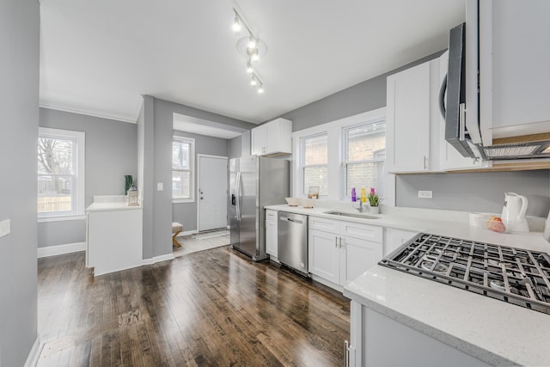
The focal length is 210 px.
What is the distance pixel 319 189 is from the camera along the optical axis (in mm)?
3500

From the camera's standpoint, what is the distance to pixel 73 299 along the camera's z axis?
227cm

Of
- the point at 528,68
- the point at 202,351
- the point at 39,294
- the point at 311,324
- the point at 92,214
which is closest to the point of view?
the point at 528,68

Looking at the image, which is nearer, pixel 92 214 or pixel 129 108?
pixel 92 214

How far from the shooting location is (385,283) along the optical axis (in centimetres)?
79

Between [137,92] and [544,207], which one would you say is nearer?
[544,207]

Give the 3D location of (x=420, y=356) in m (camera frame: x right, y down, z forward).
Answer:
(0.43, 0.51, 0.61)

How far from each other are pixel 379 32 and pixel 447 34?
2.14ft

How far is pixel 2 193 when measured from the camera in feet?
3.64

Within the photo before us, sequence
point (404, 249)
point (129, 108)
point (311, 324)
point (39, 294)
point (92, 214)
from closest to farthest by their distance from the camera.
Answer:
point (404, 249)
point (311, 324)
point (39, 294)
point (92, 214)
point (129, 108)

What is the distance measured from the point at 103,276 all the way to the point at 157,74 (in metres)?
2.84

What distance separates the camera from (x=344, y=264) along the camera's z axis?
2.32m

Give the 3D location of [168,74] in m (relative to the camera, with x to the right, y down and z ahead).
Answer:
(-1.37, -1.41, 2.66)

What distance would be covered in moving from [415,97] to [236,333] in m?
2.74

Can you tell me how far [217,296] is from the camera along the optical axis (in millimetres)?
2350

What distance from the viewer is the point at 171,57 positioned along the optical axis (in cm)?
231

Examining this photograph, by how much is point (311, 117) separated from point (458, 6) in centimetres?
212

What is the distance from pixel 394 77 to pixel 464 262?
6.39 ft

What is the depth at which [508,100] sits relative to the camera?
439mm

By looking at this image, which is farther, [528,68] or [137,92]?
[137,92]

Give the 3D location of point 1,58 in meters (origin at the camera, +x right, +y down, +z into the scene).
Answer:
(-1.46, -0.67, 1.10)

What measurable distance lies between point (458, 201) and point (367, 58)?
1797 mm

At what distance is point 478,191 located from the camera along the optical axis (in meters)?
1.96
